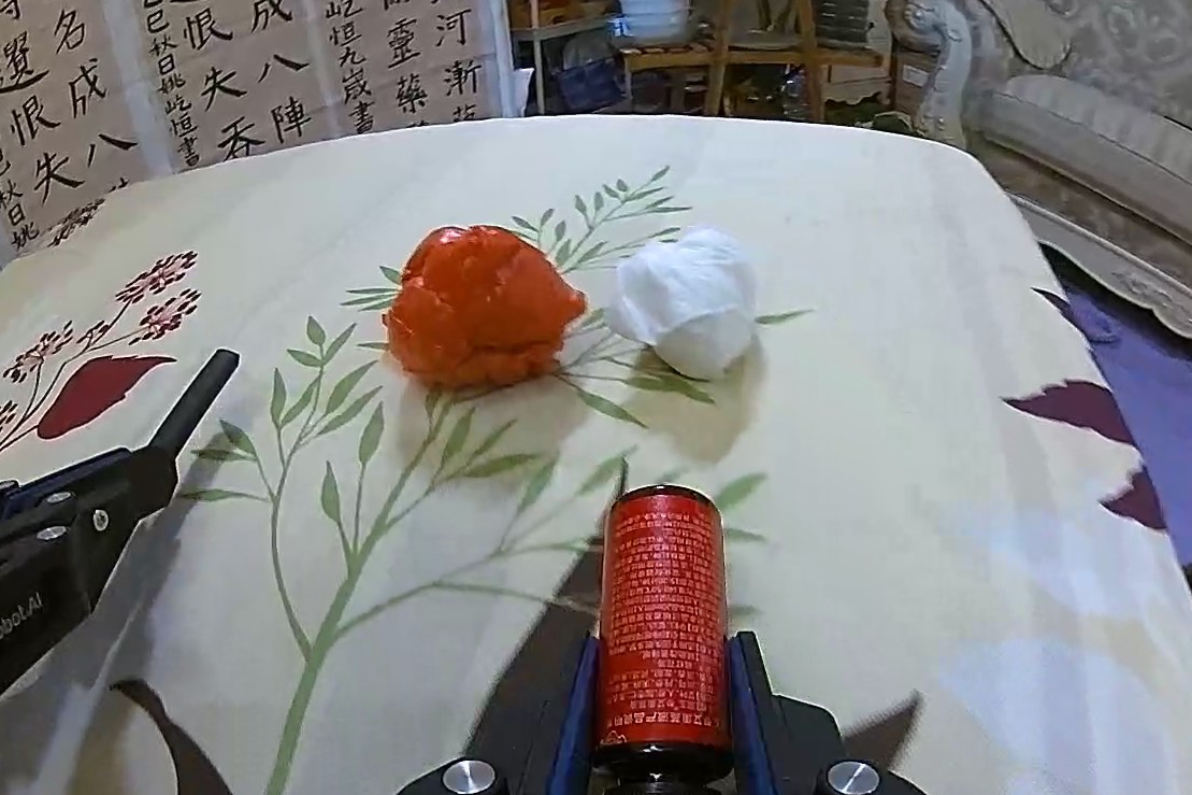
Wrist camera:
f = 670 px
If the gripper traveled in a straight line from the camera to each object, which trip would be longer, the white wad seen at x=691, y=302 or the red bottle seen at x=664, y=625?

the white wad

By the rule that equal-sized things look smaller with distance, which of two equal-sized objects at these positions would seem smallest, the white wad seen at x=691, y=302 or the red bottle seen at x=664, y=625?

the white wad

If this image were shown on a transparent display and viewed from its front, is the orange wad seen at x=482, y=313 to the left or right of the red bottle seen at x=664, y=625?

left

If the arm adds an item to the left end of the row formed by the orange wad seen at x=482, y=313 and the white wad seen at x=691, y=302, which one does it go next to, the orange wad seen at x=482, y=313 or the white wad seen at x=691, y=302?

the orange wad

If the picture were flipped upside down, would the red bottle seen at x=664, y=625 be below the white wad seen at x=691, y=302?

no

